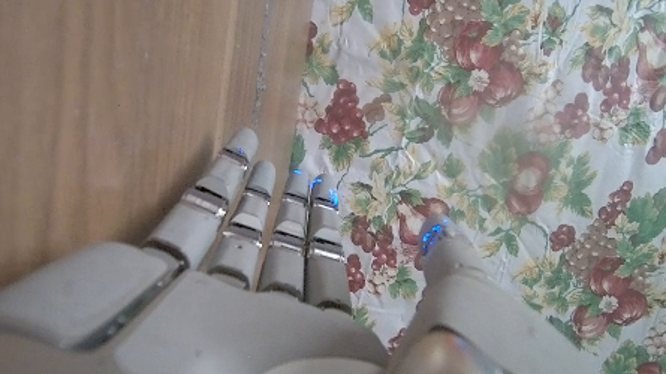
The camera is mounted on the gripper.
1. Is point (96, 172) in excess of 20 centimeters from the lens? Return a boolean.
False
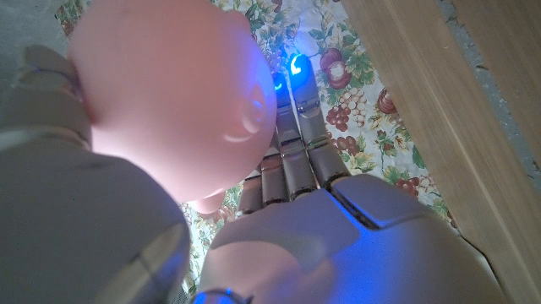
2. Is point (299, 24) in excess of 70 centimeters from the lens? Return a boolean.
False
